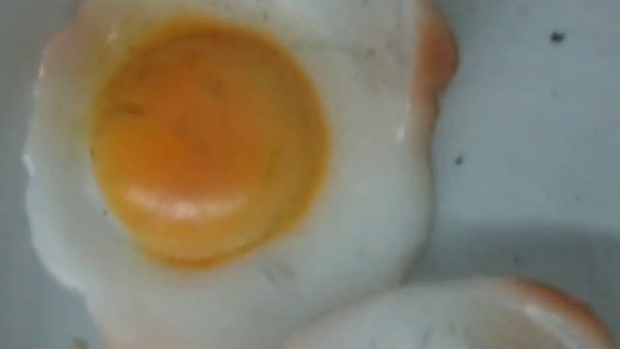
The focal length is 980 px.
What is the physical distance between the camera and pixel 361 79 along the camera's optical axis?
0.157m

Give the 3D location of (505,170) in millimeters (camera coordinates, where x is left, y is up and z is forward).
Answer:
(-31, 1, 154)

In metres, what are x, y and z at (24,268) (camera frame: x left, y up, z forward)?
(0.050, -0.016, 0.171)

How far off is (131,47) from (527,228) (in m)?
0.072

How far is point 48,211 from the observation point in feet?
0.559

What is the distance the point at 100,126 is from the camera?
16.7cm

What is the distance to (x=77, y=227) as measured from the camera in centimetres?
16.9

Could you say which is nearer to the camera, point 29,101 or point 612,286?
point 612,286

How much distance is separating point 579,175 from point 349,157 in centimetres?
3.6

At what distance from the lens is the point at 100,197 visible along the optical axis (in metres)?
0.169

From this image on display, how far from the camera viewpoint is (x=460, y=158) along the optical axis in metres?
0.156

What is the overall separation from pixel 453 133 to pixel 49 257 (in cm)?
7.2

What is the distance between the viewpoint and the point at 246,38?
0.161 m

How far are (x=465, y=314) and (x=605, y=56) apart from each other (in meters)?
0.045

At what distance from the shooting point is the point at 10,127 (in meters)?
0.172

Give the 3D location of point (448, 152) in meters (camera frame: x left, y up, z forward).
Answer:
(-0.022, 0.004, 0.157)

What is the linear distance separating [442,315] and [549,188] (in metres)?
0.026

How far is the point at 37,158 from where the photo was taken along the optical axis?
171mm
